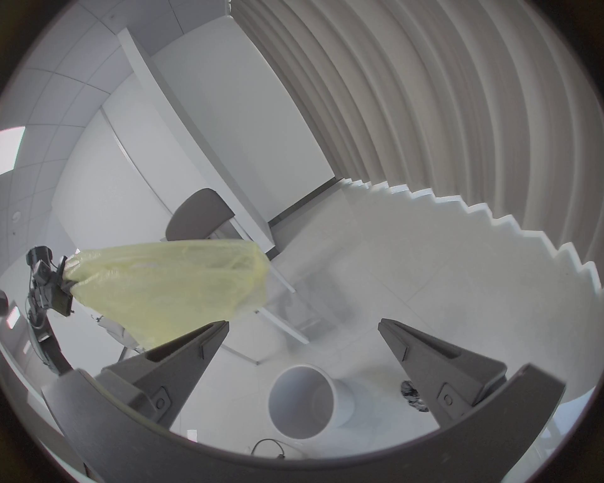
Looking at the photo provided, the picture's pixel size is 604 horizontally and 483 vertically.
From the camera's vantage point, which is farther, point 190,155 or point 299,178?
point 299,178

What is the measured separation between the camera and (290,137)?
1.785 metres

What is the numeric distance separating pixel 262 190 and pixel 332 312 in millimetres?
1662

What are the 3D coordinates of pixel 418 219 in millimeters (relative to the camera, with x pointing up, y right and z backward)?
(141, 744, -899)

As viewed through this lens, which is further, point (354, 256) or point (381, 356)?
point (354, 256)

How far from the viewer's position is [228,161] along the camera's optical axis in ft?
5.552

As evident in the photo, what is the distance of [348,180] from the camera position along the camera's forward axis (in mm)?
2040

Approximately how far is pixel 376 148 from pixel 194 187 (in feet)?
6.466

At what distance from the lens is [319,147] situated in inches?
75.74

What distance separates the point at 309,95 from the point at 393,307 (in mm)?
1943

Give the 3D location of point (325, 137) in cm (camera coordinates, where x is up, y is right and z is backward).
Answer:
(122.7, 27.3, -170.2)

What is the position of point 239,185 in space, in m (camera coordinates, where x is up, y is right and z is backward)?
(0.682, -0.753, -1.843)

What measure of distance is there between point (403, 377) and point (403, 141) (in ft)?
4.158

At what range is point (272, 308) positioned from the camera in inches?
40.35

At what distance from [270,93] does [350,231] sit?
6.147 ft

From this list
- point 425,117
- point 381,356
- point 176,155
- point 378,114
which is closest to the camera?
point 381,356

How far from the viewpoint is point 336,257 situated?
1.075 metres

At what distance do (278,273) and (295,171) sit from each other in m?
1.477

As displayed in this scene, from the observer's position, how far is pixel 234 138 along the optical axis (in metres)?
1.616

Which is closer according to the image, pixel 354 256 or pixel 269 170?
pixel 354 256

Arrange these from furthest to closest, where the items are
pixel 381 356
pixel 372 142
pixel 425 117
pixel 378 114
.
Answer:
pixel 372 142 > pixel 378 114 > pixel 425 117 > pixel 381 356

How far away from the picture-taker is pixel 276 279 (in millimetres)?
1237

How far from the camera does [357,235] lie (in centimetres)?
113.5
